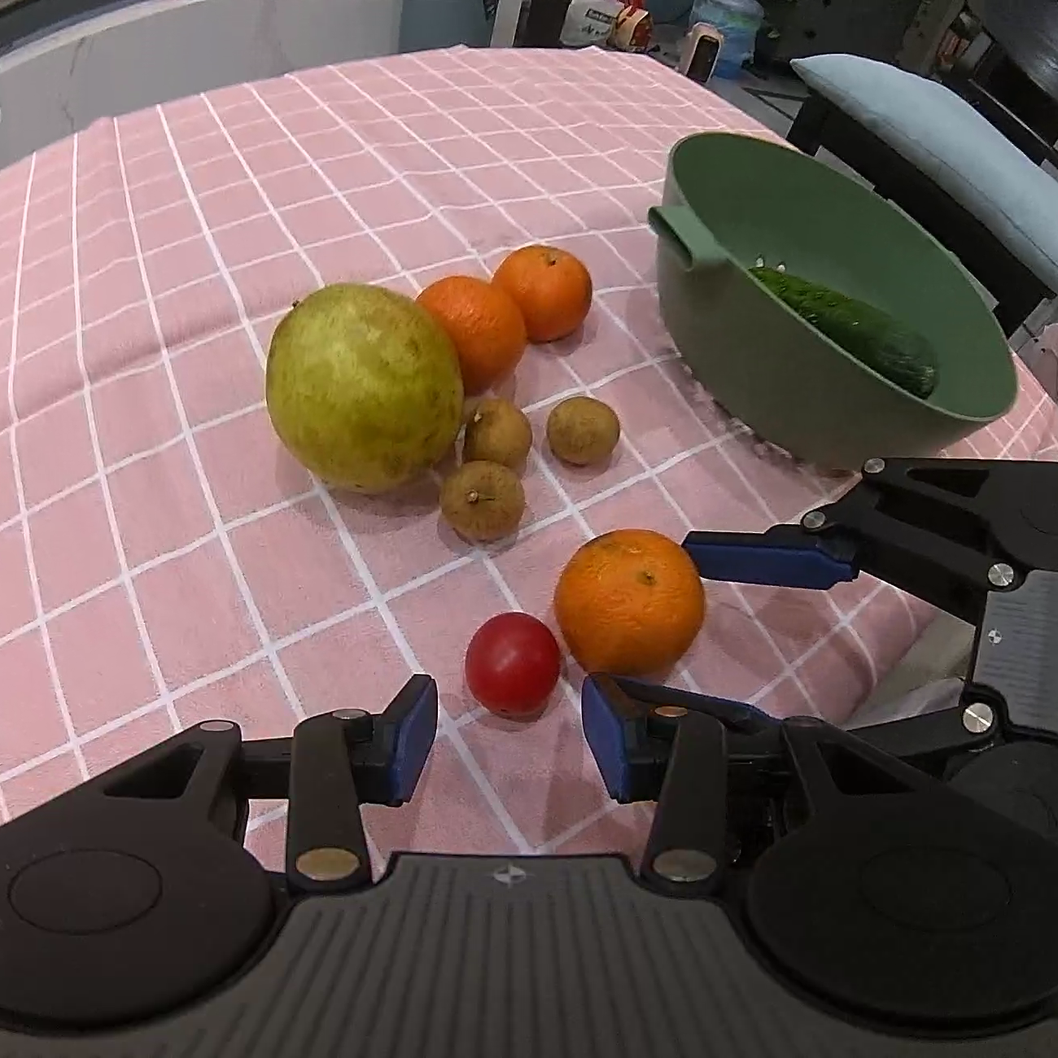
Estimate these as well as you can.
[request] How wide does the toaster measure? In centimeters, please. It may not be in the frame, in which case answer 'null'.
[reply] null
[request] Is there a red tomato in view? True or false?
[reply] true
